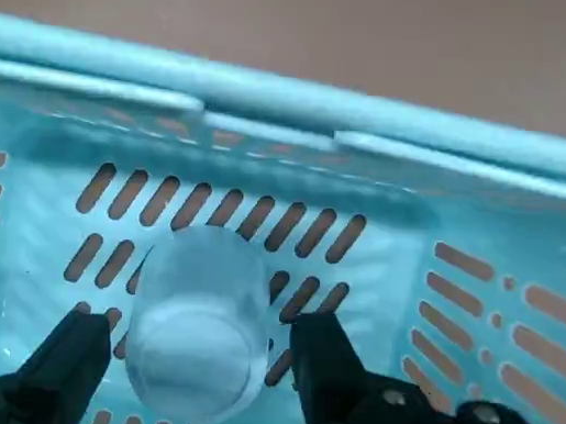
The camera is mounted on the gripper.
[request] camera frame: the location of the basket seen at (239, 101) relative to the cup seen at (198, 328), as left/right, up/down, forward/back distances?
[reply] 1.4cm to the right, 7.1cm up, 6.8cm back
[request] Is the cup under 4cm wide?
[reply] No
